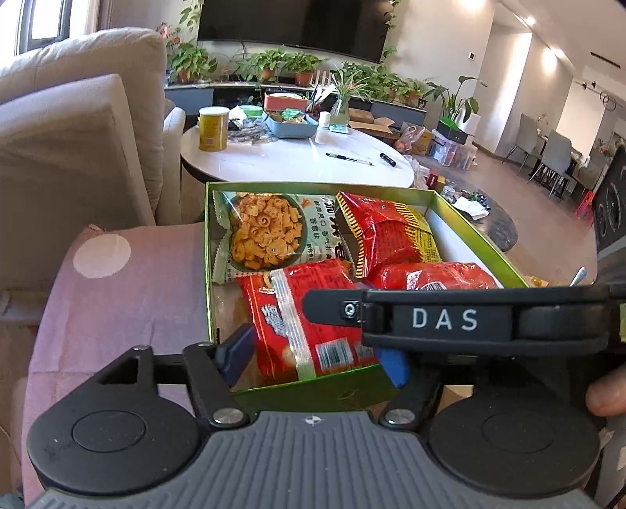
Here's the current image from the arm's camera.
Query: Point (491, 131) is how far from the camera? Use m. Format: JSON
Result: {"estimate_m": 3.381}
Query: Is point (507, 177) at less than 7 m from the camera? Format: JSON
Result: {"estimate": true}
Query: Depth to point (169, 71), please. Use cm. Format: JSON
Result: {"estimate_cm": 157.8}
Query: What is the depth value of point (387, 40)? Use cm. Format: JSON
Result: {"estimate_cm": 204.3}
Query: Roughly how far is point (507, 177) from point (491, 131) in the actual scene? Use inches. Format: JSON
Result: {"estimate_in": 37.3}
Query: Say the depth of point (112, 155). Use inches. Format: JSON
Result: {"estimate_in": 10.6}
